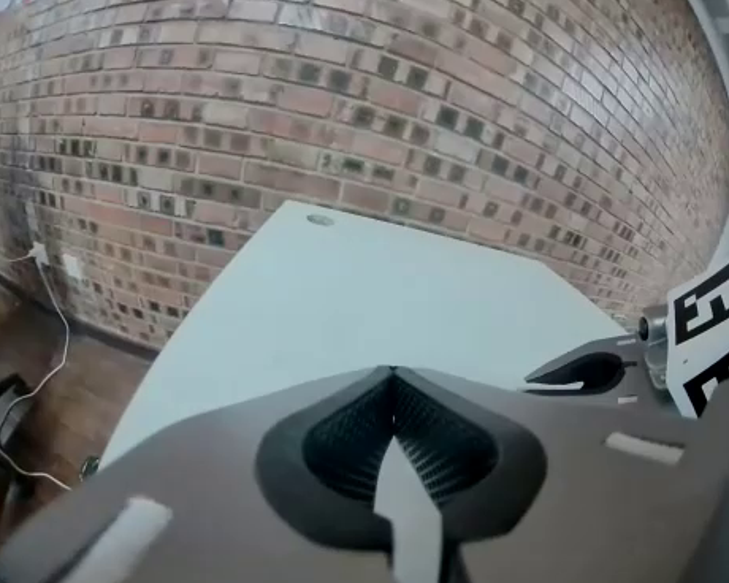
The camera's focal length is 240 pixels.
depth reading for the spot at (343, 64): 0.365 m
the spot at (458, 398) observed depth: 0.081 m
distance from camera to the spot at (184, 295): 0.671 m
